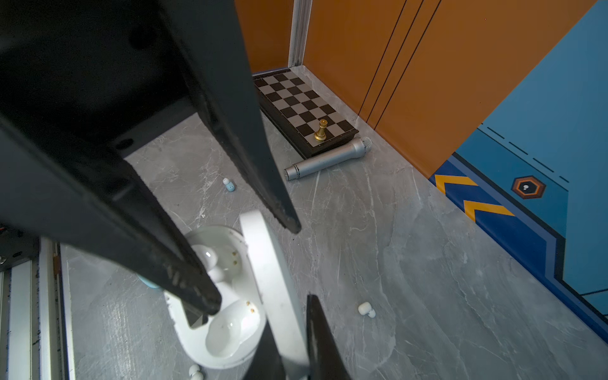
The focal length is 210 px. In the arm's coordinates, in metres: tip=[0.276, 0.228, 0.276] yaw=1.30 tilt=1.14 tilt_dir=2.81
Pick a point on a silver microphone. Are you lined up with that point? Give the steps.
Silver microphone: at (328, 157)
Going straight down, the gripper lands at: (267, 345)
Offset right in the image ≈ 0.111 m
Offset up in the image ≈ 0.326 m
Image right, in the arm's axes = (cos(yaw), sin(yaw)) = (cos(1.30), sin(1.30)) = (0.267, 0.964)
Image up, in the arm's axes = (-sin(yaw), cos(yaw)) = (-0.964, 0.267)
Move = offset right * image right + offset up * image up = 0.111 * (0.267, 0.964) + 0.326 * (-0.964, 0.267) = (-0.285, 0.194) m
Goal = tip + move = (0.276, 0.228) + (-0.285, 0.194) = (-0.009, 0.422) m
Length of the move = sqrt((-0.285)^2 + 0.194^2) = 0.345 m
Lined up (within 0.02 m)? 0.345 >= 0.02, so no
